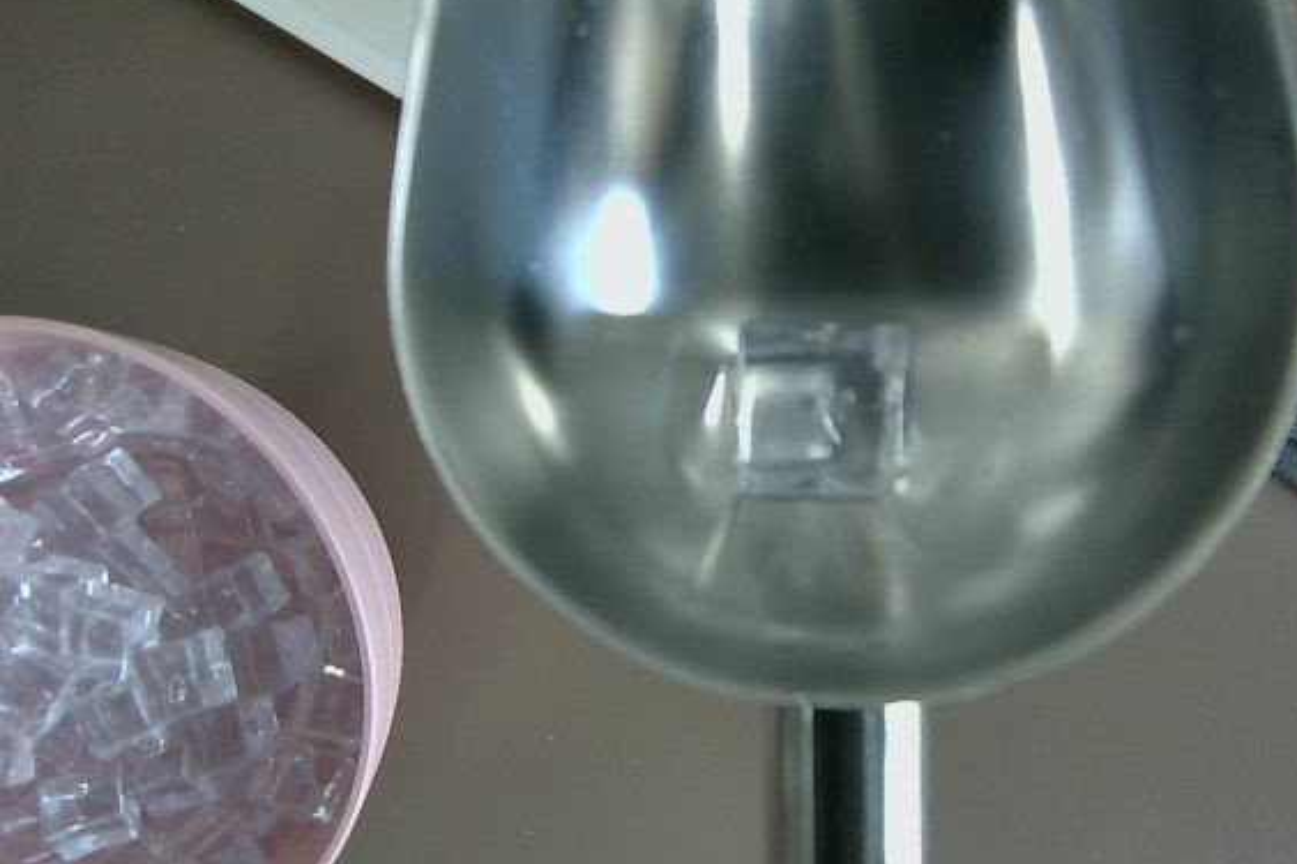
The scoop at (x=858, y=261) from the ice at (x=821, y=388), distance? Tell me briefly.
Roughly 0.018 metres.

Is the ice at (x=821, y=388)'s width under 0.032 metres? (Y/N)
Y

